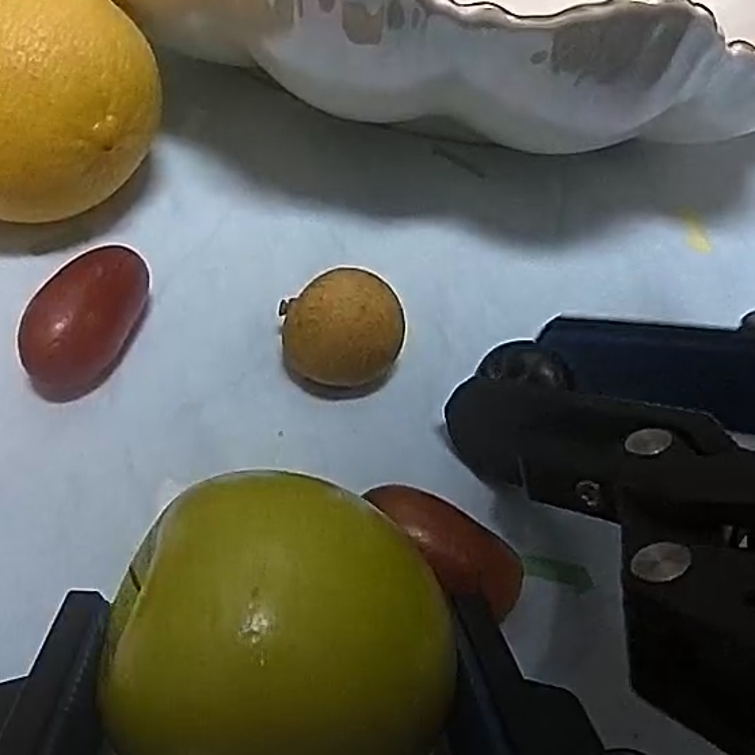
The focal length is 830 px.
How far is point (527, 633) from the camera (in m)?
0.132
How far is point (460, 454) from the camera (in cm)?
15.3
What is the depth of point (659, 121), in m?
0.176
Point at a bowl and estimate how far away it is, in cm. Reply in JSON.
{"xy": [663, 3], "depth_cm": 12.4}
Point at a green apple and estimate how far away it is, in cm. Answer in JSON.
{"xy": [279, 670], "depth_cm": 8.5}
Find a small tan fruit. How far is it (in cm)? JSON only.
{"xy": [347, 316], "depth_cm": 15.0}
